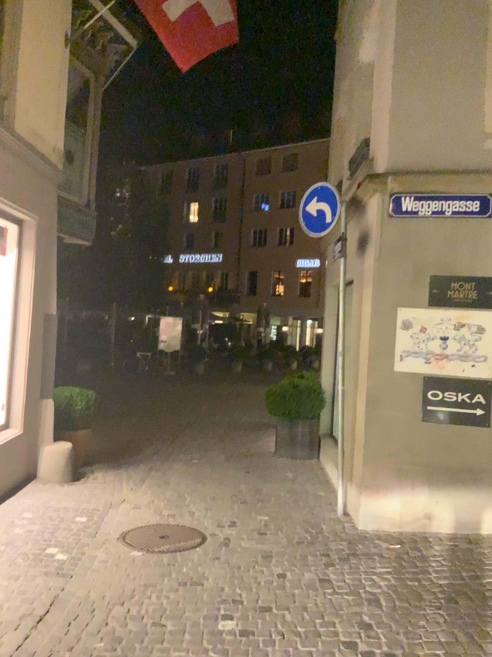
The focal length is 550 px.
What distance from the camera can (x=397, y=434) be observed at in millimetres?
4902

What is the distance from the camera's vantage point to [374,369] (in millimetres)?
4918

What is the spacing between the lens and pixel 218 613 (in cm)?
325

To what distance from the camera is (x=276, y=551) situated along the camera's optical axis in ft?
13.8

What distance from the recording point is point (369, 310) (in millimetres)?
4945

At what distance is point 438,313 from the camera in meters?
4.78

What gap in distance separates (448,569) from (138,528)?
8.01 feet

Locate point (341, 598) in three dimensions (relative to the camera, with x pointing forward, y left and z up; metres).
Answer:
(3.46, -0.60, -1.74)

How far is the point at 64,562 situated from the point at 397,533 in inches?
105

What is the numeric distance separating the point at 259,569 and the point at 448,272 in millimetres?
2869

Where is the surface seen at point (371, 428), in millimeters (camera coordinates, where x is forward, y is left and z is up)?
(4926, -1131, -957)

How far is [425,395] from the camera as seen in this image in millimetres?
4828

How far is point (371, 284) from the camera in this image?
195 inches

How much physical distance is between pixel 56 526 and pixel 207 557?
1423 mm

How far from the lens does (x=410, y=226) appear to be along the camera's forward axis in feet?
16.1

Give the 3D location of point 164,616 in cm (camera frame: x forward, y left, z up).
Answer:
(321, 47, -171)
